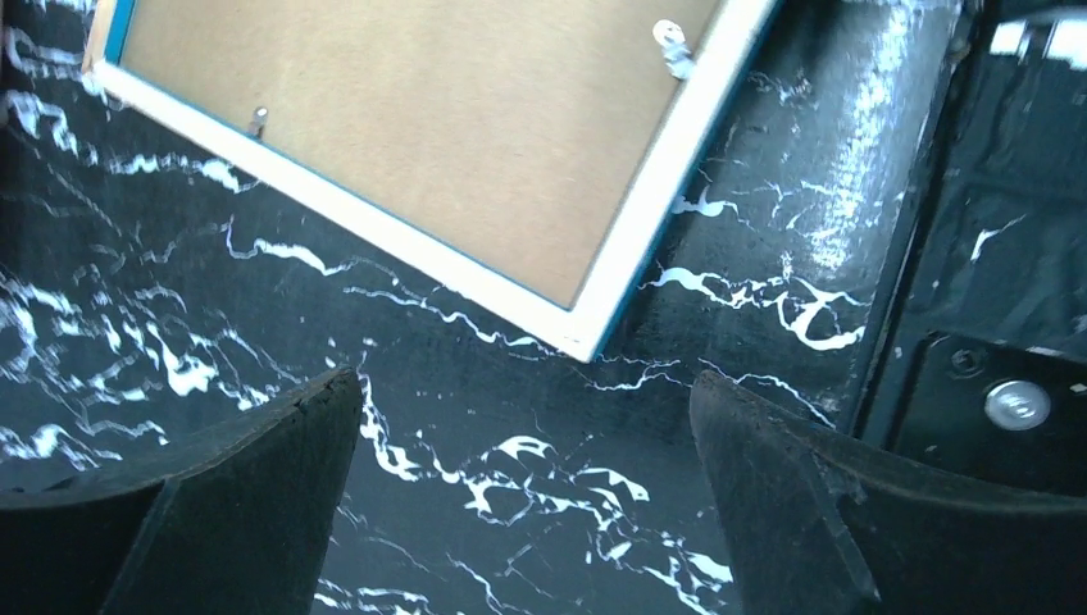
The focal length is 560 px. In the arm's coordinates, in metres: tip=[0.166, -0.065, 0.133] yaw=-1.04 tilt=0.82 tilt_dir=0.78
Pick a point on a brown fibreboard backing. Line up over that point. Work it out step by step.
Brown fibreboard backing: pixel (473, 109)
Spot straight below the gripper: (595, 326)
Gap right in the image: about -0.058 m
Gap up in the image: about 0.104 m
Image right, in the arm's axes = (cos(yaw), sin(yaw)) = (cos(-1.04), sin(-1.04)) = (0.506, -0.862)
Image up, in the arm's axes = (-sin(yaw), cos(yaw)) = (0.862, 0.506)
Move = gap right * image right + gap up * image up = -0.058 * (0.506, -0.862) + 0.104 * (0.862, 0.506) = (0.060, 0.103) m
New position = tip + move = (0.166, -0.065) + (0.060, 0.103) = (0.226, 0.038) m
Distance to move = sqrt(0.060^2 + 0.103^2) = 0.119 m
Lined up already (within 0.02 m)? 0.119 >= 0.02, so no
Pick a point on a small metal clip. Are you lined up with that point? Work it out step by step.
Small metal clip: pixel (254, 131)
Spot straight below the gripper: (595, 326)
Gap right in the image: about -0.190 m
Gap up in the image: about 0.103 m
Image right, in the arm's axes = (cos(yaw), sin(yaw)) = (cos(-1.04), sin(-1.04)) = (0.506, -0.862)
Image up, in the arm's axes = (-sin(yaw), cos(yaw)) = (0.862, 0.506)
Move = gap right * image right + gap up * image up = -0.190 * (0.506, -0.862) + 0.103 * (0.862, 0.506) = (-0.007, 0.216) m
New position = tip + move = (0.166, -0.065) + (-0.007, 0.216) = (0.159, 0.151) m
Distance to move = sqrt((-0.007)^2 + 0.216^2) = 0.216 m
Lined up (within 0.02 m)? 0.216 >= 0.02, so no
